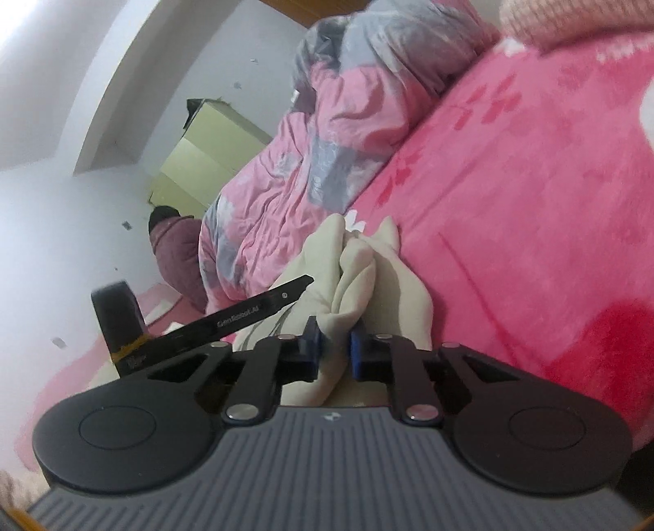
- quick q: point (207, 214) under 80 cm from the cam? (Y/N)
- N
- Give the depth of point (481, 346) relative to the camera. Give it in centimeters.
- 10.6 cm
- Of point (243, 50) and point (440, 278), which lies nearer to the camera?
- point (440, 278)
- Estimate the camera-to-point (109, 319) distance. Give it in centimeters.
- 16.7 cm
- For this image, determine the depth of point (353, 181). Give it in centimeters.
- 59.0 cm
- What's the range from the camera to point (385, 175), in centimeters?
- 53.0 cm
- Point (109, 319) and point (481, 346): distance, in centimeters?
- 22.5 cm
